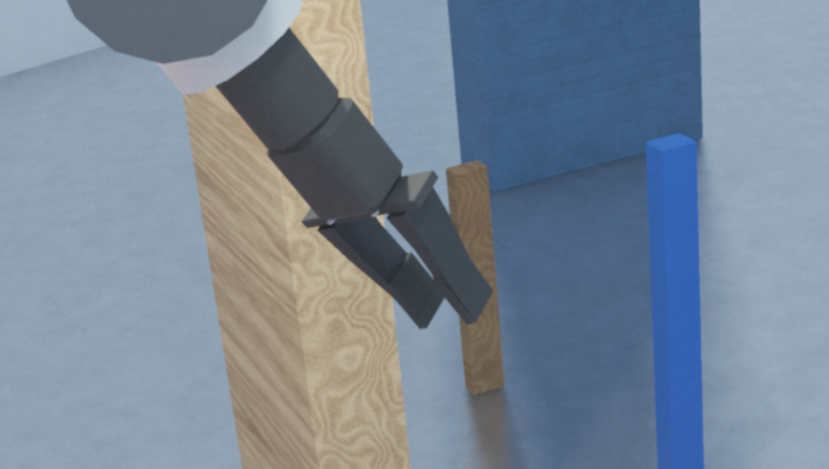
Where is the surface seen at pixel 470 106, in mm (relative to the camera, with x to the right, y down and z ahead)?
(128, -293, 3465)

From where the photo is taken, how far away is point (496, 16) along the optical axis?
3.321m

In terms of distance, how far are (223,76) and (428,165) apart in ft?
9.676

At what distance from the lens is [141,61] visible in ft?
15.770

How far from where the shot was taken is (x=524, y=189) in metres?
3.472

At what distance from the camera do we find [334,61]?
5.332ft

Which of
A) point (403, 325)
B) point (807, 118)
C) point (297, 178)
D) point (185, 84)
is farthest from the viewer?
point (807, 118)

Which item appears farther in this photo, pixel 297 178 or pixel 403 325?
pixel 403 325

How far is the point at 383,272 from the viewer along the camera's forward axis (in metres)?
0.841

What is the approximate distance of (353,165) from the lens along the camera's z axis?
0.775 metres

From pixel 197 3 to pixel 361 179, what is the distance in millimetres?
135

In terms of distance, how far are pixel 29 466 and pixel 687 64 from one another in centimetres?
183.8

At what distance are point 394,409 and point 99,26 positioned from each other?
1.162m

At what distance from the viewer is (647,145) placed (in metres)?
2.012

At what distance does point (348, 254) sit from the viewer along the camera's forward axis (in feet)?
2.741

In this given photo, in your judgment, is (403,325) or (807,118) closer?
(403,325)

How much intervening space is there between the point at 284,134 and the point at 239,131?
3.234ft

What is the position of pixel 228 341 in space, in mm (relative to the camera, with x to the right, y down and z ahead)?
(-250, 144, 2044)

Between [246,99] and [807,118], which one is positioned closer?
[246,99]

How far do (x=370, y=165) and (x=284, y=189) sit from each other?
874 mm

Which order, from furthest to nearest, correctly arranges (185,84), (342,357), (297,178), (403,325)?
(403,325)
(342,357)
(297,178)
(185,84)

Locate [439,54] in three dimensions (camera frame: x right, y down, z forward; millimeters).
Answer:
(75, -541, 4562)

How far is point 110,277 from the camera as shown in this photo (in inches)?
126.75
